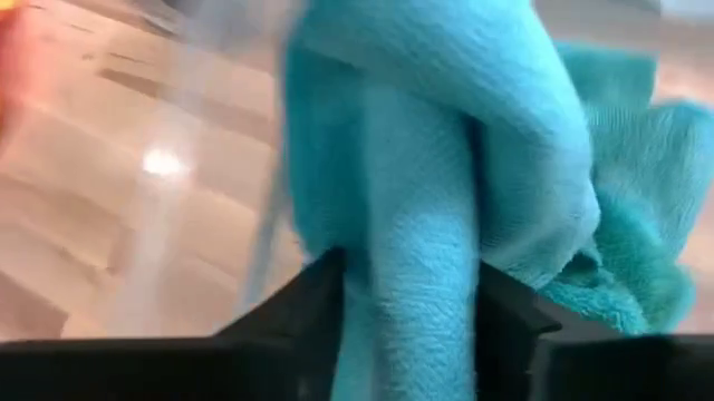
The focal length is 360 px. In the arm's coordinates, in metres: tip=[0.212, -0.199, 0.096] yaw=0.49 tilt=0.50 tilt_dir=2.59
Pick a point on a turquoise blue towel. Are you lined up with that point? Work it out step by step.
Turquoise blue towel: pixel (447, 201)
Where the gripper would land: (397, 263)
Error right in the picture ≈ 0.017 m
Error up in the picture ≈ 0.016 m
Picture right, in the arm's axes = (cos(yaw), sin(yaw)) = (cos(0.49), sin(0.49)) = (0.882, 0.471)
Picture up, in the arm's axes = (-sin(yaw), cos(yaw)) = (-0.471, 0.882)
Move = error right · picture right + error up · picture up = 0.017 · (0.882, 0.471) + 0.016 · (-0.471, 0.882) = (0.007, 0.022) m
Goal = tip + move = (0.212, -0.199) + (0.007, 0.022) = (0.219, -0.177) m
Length of the move = √(0.007² + 0.022²) = 0.023 m
Lined up (within 0.02 m)? 0.023 ≥ 0.02, so no
